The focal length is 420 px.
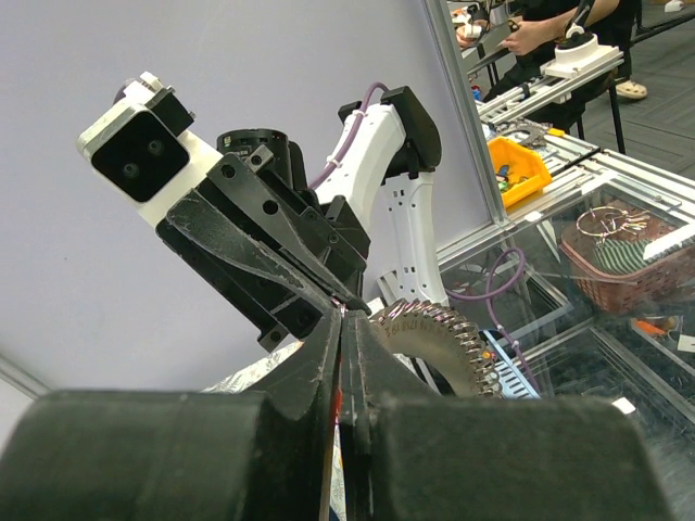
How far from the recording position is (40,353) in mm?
850

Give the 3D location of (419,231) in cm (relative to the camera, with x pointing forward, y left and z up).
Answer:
(56.9, -9.4, 4.6)

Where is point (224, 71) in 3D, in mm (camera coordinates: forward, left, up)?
(671, 201, 312)

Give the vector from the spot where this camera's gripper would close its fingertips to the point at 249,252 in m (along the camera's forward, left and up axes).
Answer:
(0.055, 0.045, 0.025)

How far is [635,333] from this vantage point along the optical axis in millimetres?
587

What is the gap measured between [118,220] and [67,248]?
10.7 centimetres

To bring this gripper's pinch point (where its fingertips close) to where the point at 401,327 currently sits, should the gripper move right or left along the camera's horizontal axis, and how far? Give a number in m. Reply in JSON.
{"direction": "right", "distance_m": 0.024}

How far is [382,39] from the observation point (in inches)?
27.54

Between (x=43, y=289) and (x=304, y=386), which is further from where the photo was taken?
(x=43, y=289)

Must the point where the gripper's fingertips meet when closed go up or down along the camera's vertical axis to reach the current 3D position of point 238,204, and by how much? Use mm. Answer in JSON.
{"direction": "up", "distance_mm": 50}

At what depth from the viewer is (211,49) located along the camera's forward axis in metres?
0.652

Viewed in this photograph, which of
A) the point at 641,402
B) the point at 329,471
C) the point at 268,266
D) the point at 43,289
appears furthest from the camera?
the point at 43,289

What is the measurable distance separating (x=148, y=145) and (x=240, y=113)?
0.527 meters

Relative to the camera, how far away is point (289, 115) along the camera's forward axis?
72.8cm

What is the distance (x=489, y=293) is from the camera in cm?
76.7

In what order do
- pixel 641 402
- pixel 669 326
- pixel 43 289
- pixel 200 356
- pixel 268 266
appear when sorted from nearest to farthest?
pixel 268 266, pixel 641 402, pixel 669 326, pixel 43 289, pixel 200 356

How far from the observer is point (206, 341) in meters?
0.923

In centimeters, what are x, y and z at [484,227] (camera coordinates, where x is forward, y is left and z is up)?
(91.9, -29.4, 8.4)

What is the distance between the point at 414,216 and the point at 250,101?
35.5 centimetres

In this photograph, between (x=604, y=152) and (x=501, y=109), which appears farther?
(x=501, y=109)

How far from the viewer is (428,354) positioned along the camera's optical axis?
17.5 centimetres

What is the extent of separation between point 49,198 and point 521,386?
0.818 m

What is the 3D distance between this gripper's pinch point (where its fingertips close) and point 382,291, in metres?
0.765

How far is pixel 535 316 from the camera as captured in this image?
27.09 inches

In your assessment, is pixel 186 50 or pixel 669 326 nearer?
pixel 669 326

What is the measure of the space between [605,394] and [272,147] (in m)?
0.520

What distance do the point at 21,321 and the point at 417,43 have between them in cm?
90.0
